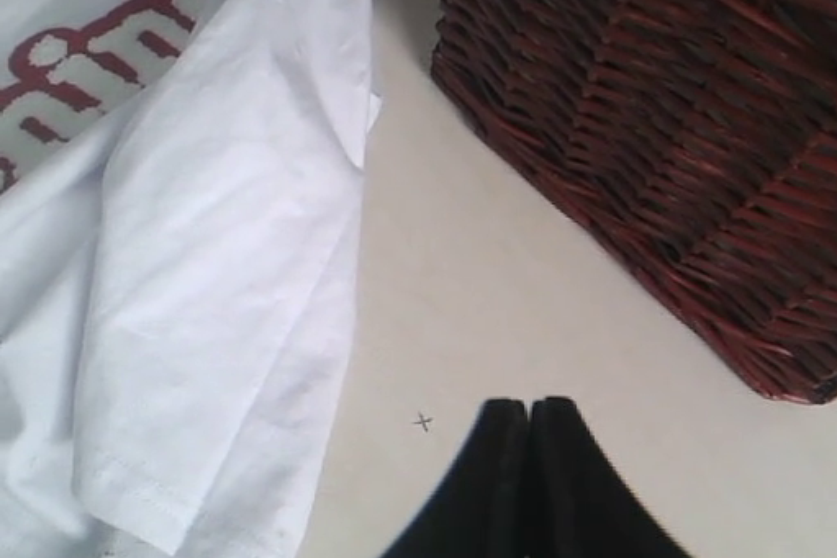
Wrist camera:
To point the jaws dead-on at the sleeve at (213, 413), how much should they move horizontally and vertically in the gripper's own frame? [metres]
left 0.122 m and down 0.105 m

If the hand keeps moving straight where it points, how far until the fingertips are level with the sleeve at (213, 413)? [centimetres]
approximately 18.1 cm

